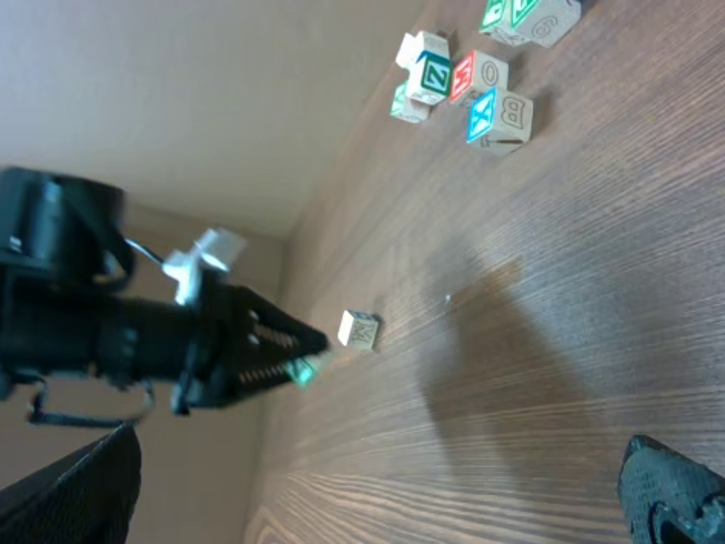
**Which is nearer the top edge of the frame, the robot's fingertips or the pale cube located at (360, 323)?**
the pale cube located at (360, 323)

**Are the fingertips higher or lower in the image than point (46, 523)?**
higher

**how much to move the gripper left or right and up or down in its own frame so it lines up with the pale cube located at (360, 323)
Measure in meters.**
left 0.022m and down 0.175m

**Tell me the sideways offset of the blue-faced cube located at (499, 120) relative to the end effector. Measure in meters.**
right 0.074m

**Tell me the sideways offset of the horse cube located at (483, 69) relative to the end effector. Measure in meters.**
right 0.071m

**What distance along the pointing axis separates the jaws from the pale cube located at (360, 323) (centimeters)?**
roughly 35.5cm

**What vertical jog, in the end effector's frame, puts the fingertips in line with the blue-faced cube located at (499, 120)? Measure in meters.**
up 0.030m

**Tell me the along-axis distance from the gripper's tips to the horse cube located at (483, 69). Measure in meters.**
roughly 0.313m

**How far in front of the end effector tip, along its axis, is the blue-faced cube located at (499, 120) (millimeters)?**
roughly 255mm

